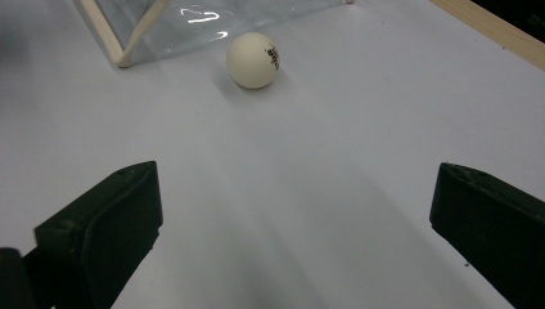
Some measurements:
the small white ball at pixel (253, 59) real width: 3.8 centimeters.
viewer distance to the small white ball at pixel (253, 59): 19.2 centimeters.
